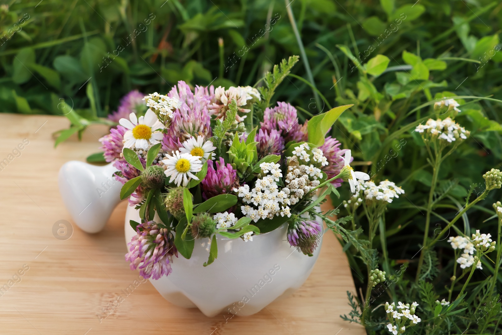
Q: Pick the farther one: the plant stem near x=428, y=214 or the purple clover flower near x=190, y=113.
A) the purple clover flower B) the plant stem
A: B
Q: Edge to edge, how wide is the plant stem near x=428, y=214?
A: 0.1in
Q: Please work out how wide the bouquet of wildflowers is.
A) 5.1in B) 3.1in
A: A
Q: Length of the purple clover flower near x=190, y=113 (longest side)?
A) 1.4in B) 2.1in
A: A
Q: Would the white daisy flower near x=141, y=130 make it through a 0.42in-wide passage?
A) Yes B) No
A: B
